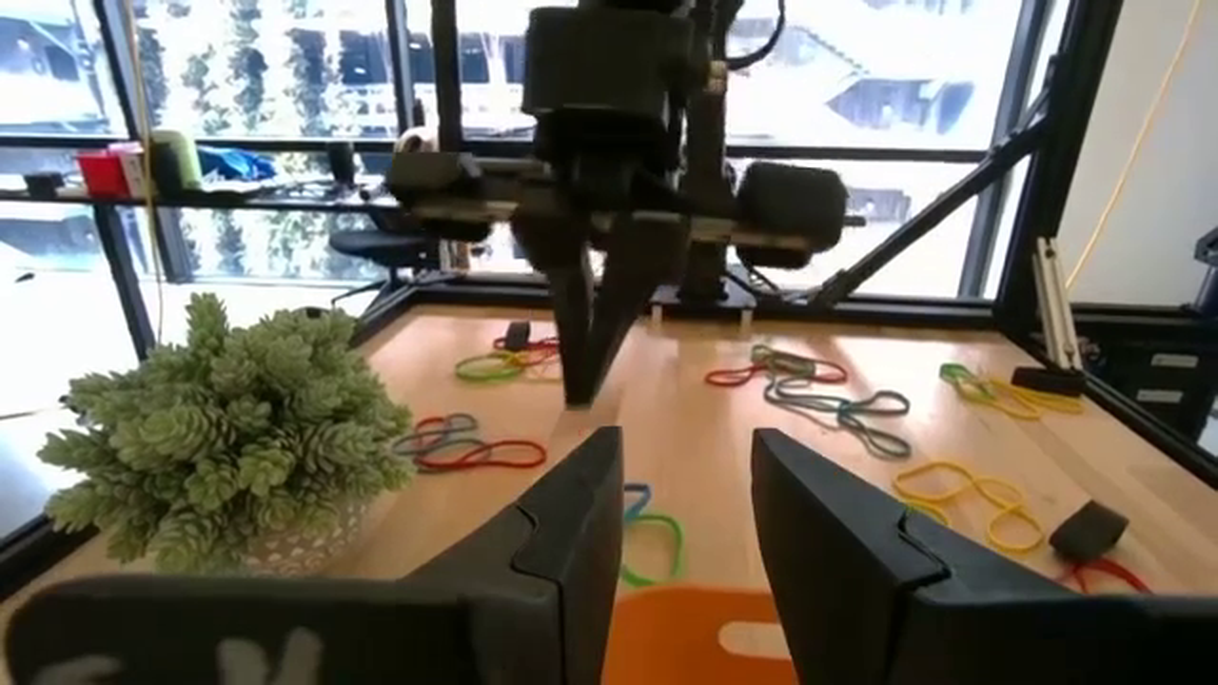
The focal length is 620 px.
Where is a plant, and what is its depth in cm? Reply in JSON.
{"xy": [231, 446], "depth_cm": 26.0}
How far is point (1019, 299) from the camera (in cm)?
70.2
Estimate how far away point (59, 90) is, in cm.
287.5
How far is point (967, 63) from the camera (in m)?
2.564
